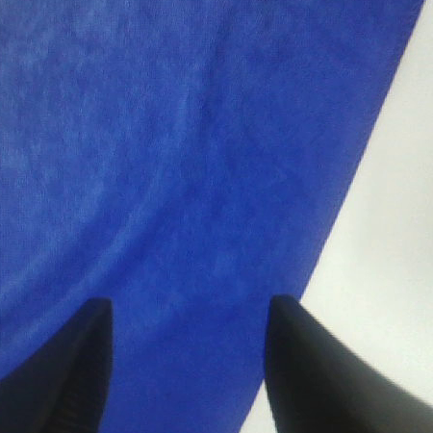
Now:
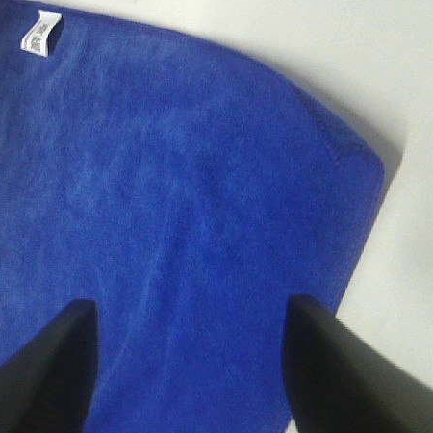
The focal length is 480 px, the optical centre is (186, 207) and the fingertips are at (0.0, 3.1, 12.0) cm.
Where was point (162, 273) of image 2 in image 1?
[203, 83]
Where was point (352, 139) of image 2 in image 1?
out of view
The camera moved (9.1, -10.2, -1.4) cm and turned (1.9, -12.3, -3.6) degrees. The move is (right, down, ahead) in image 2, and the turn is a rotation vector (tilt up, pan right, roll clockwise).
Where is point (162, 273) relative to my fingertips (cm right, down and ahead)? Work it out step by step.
Match in image 1: (203, 83)
Lens distortion: small
Corrected for the turn = (203, 83) rotated by (-1.9, 12.3, 3.6) degrees = (316, 101)
Parallax in y = 101 - 273 = -172 px
Pixels from centre = 101 - 207 = -106 px
Depth = (focal length × move down - pixels from centre × move ahead) / parallax = (480 × (-10.2) - (-106) × (-1.4)) / (-172) = (-4896 - 148.4) / (-172) = -5044.4 / (-172) = 29.3 cm
Right of the camera = (x - centre x) × depth / focal length = (162 - 186) × 29.3 / 480 = -1.5 cm
Down from the camera = (y - centre y) × depth / focal length = (273 - 207) × 29.3 / 480 = 4.0 cm
Offset = (right, down, depth) - fingertips = (-1.5, 4.0, 29.3) - (0.0, 3.1, 12.0) = (-1.5, 0.9, 17.3) cm
Between the fingers? no
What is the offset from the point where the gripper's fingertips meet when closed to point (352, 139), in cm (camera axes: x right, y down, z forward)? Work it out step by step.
Match in image 1: out of view, so can't triangulate
Depth ≈ 23.2 cm
Right of the camera = (x - centre x) × depth / focal length = (352 - 186) × 23.2 / 480 = 8.0 cm
Down from the camera = (y - centre y) × depth / focal length = (139 - 207) × 23.2 / 480 = -3.3 cm
Offset = (right, down, depth) - fingertips = (8.0, -3.3, 23.2) - (0.0, 3.1, 12.0) = (8.0, -6.4, 11.2) cm
Between the fingers? no
